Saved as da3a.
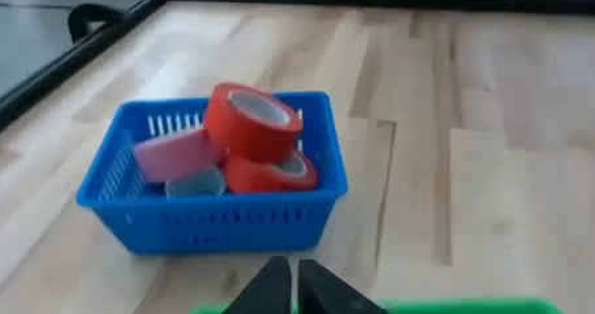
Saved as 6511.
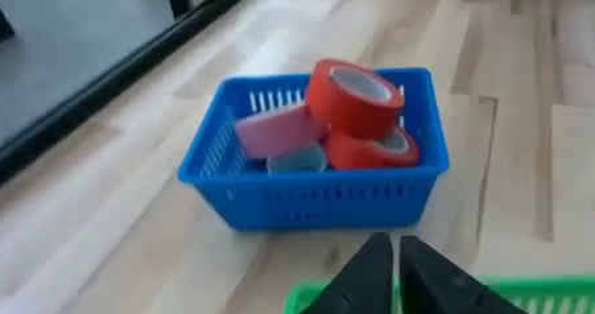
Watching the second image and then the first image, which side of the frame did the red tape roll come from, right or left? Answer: right
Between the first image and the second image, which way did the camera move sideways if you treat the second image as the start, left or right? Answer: right
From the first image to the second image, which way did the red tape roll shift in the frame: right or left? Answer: right
